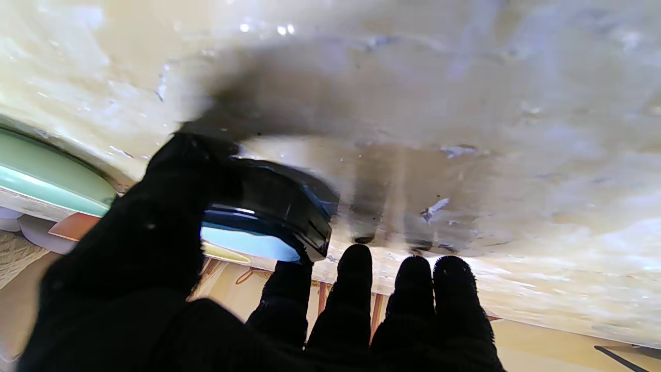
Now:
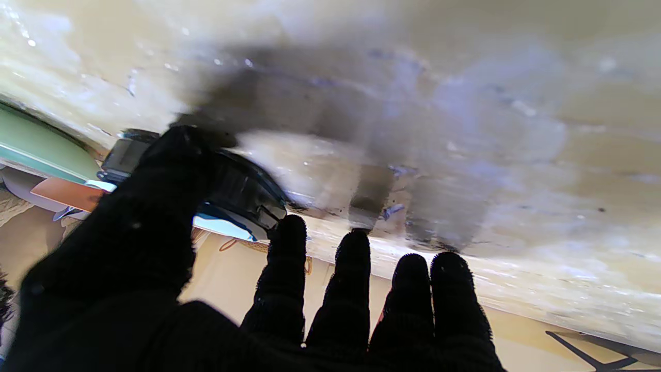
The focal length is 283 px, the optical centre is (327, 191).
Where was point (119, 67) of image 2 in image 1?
[150, 65]
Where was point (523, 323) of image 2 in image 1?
[568, 339]
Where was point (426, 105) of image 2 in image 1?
[501, 52]
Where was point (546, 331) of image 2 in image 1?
[595, 346]
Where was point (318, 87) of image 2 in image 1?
[374, 49]
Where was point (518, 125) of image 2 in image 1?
[612, 63]
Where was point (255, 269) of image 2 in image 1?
hidden
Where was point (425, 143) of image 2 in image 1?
[491, 108]
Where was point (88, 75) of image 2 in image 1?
[116, 81]
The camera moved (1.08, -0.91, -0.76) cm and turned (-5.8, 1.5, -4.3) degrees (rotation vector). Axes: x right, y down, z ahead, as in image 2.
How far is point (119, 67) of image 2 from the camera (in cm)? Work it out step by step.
Same point in image 1: (150, 65)
Lens distortion: small
Without the rotation = (150, 65) rotated by (5.8, -1.5, 4.3) degrees = (141, 12)
Shift in y = 12 - 67 = -55 px
Pixels from centre = 12 - 191 = -179 px
Depth = (focal length · move down - pixels from centre · move ahead) / shift = (283 · (-0.91) - (-179) · (-0.76)) / (-55) = (-257.53 - 136.04) / (-55) = -393.57 / (-55) = 7.2 cm
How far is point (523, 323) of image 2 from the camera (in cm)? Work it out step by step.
Same point in image 1: (568, 339)
Lens distortion: small
Without the rotation = (568, 339) rotated by (5.8, -1.5, 4.3) degrees = (535, 318)
Shift in x = 535 - 523 = 12 px
Pixels from centre = 535 - 327 = 208 px
Depth = (focal length · move right - pixels from centre · move ahead) / shift = (283 · 1.08 - 208 · (-0.76)) / 12 = (305.64 - (-158.08)) / 12 = 463.72 / 12 = 38.6 cm
